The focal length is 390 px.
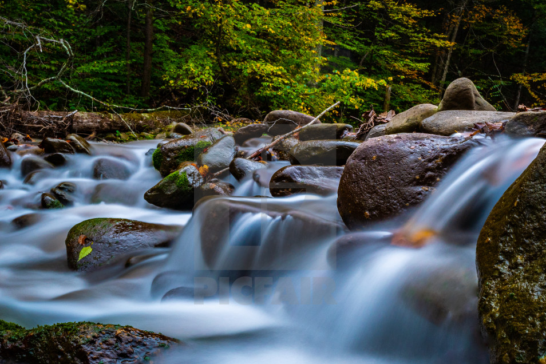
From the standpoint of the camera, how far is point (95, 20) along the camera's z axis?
1235cm

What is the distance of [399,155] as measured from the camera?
3278 mm

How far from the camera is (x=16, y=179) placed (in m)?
6.15

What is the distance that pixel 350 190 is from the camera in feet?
10.9

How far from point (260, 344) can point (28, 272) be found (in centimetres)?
263

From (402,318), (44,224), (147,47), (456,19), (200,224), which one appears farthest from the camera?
(456,19)

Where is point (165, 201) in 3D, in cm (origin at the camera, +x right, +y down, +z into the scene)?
(-140, 25, 505)

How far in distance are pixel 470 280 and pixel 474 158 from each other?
1.62 metres

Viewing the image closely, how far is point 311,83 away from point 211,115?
305 centimetres

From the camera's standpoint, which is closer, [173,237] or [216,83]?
[173,237]

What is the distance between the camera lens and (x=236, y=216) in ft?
12.1

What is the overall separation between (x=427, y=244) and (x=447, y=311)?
0.82 metres

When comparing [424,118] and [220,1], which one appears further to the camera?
[220,1]

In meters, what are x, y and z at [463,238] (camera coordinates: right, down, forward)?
(1.37, 0.41, 2.82)

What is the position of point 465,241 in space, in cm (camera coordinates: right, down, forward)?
(135, 42, 276)

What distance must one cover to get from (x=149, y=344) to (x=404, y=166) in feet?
7.72

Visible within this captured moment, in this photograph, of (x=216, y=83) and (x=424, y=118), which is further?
(x=216, y=83)

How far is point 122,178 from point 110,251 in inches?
123

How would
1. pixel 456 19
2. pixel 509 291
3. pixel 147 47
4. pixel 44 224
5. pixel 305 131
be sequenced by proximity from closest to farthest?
pixel 509 291, pixel 44 224, pixel 305 131, pixel 147 47, pixel 456 19

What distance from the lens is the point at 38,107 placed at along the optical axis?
8172 millimetres

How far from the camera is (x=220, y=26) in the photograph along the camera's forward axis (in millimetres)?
9762

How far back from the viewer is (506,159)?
3228 millimetres

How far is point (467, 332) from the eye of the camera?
194cm
